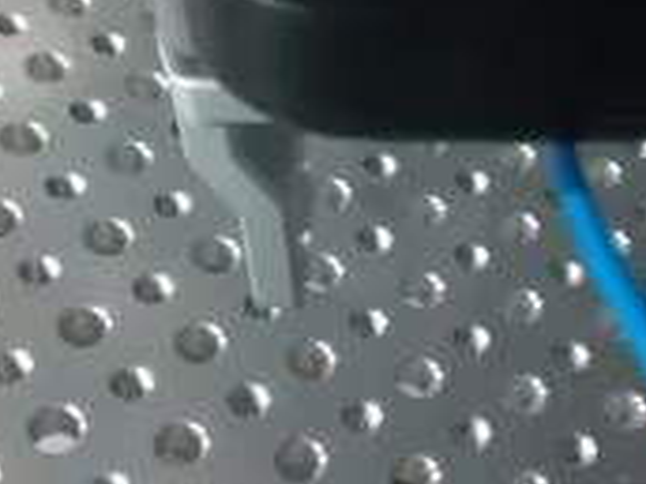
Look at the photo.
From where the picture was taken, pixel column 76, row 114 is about 9.4 in away.
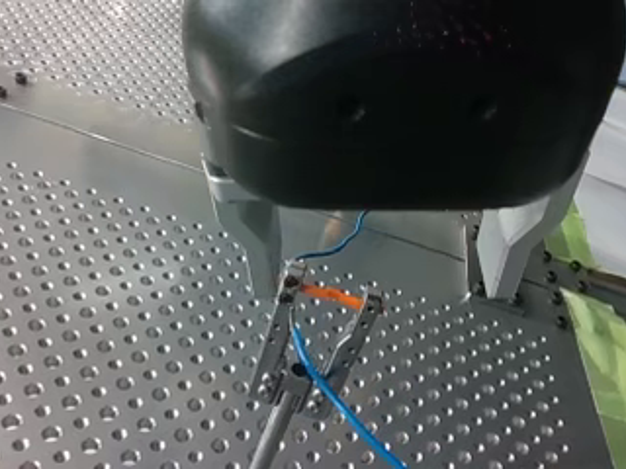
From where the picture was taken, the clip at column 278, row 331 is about 7.7 in away.
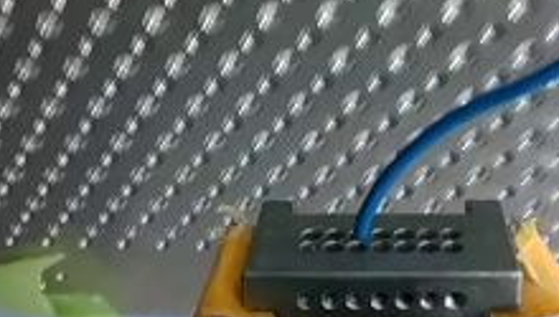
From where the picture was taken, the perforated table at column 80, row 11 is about 10.4 in away.
